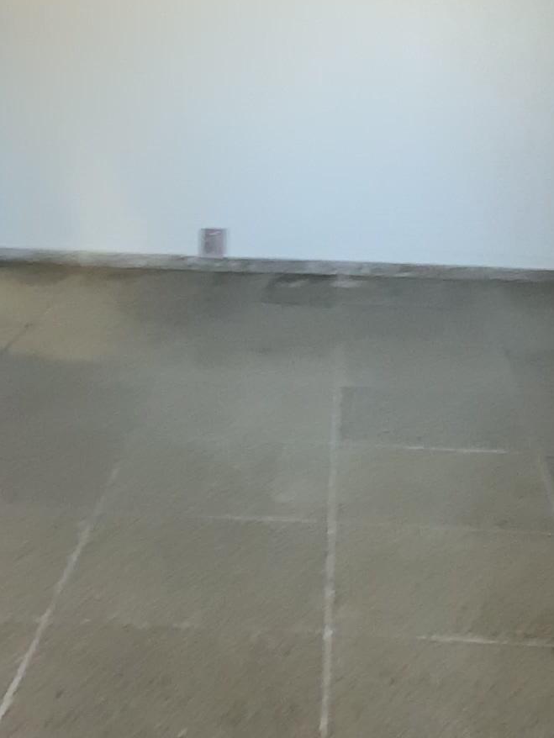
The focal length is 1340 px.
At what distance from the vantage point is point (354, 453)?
4374 millimetres

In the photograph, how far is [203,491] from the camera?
4047 millimetres

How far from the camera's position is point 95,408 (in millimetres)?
4717

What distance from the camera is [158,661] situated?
10.1 feet

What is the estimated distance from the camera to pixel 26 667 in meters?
3.03

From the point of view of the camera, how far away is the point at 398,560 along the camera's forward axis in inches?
143
